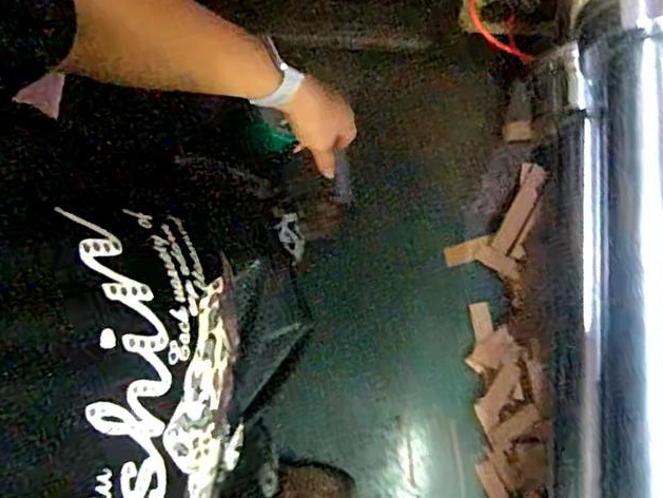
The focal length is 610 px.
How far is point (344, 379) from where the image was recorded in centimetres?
141.0

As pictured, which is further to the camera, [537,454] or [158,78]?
[537,454]

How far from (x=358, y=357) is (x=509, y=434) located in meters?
0.371

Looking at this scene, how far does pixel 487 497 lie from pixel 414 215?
25.07 inches

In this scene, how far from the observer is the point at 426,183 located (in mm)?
1406

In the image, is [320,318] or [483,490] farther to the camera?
[320,318]

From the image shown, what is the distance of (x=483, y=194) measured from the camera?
1.372m

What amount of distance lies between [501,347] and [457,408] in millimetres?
166

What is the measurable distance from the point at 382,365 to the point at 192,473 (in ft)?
3.708

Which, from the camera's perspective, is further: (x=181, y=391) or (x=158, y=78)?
(x=158, y=78)

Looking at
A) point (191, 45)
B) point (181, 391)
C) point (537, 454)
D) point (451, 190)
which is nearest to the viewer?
point (181, 391)

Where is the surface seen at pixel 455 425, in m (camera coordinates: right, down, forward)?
(0.277, 0.389, 1.340)

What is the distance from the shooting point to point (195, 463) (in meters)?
0.304

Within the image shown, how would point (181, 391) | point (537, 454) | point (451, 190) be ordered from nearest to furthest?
point (181, 391), point (537, 454), point (451, 190)

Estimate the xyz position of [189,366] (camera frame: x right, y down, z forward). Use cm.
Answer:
(-6.3, 5.2, 28.0)

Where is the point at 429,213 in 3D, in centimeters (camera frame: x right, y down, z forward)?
(23.3, -8.4, 141.5)

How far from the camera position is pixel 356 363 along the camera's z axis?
141.3 cm

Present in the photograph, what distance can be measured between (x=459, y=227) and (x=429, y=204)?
8.8 cm

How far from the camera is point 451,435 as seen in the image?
52.73 inches

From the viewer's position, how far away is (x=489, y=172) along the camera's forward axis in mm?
1357

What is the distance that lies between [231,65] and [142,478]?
0.320 metres

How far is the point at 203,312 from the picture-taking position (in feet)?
0.945

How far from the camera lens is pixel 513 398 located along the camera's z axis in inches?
51.11
